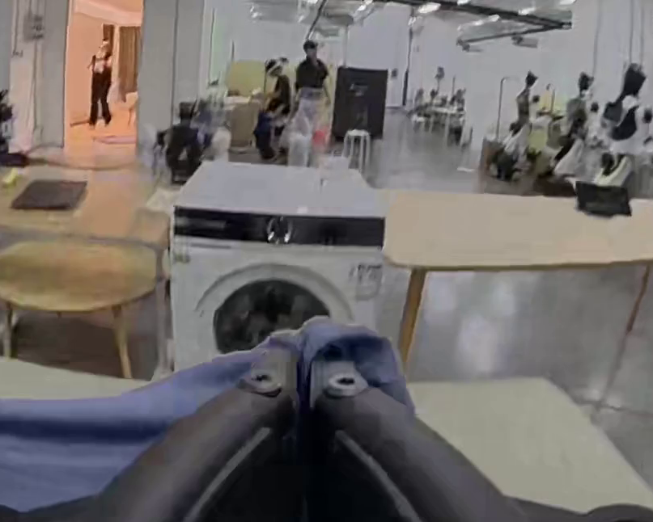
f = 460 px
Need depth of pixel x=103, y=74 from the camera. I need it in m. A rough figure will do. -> approximately 5.7 m
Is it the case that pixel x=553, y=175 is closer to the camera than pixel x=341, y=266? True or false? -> false
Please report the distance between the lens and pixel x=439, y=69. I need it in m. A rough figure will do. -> approximately 7.1 m
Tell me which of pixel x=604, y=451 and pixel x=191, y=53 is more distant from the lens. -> pixel x=191, y=53
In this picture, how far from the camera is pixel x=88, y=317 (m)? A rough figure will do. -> approximately 2.0 m
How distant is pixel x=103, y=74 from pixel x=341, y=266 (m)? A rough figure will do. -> approximately 6.0 m
